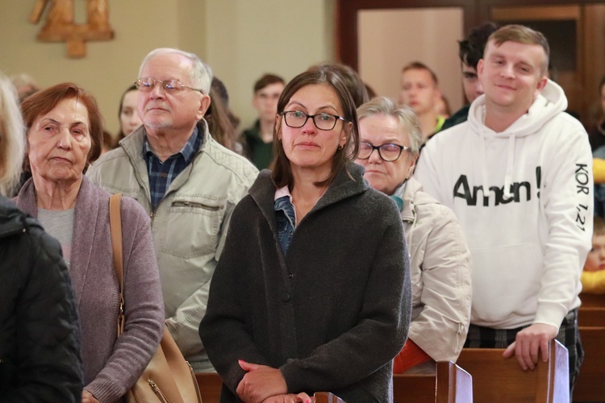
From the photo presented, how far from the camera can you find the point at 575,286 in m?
5.06

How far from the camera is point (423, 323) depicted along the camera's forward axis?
4.64m

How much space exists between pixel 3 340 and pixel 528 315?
2.87 meters

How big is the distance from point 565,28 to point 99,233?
8392 millimetres

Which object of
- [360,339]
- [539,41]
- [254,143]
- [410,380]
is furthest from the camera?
[254,143]

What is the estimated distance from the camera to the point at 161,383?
13.2ft

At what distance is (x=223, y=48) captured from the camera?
37.4 feet

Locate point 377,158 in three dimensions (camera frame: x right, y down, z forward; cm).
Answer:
(23, -13, 490)

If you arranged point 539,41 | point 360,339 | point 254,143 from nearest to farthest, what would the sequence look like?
point 360,339, point 539,41, point 254,143

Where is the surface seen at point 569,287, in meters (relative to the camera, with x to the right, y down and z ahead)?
(0.82, 0.26, 4.98)

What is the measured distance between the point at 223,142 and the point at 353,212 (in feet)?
7.16

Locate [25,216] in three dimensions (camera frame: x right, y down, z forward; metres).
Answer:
(-0.46, 0.02, 2.69)

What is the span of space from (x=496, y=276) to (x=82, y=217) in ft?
5.59

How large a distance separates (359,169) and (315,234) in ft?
0.83

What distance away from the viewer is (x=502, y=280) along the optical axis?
5.22 metres

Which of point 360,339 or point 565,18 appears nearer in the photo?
point 360,339

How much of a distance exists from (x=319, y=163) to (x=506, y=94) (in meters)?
1.58

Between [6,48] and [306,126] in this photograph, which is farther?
[6,48]

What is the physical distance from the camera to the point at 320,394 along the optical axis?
11.0 feet

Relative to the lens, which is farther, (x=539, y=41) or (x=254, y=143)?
(x=254, y=143)

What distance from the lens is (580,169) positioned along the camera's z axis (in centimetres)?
521

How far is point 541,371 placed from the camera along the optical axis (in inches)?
185

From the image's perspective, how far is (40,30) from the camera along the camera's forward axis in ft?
36.9
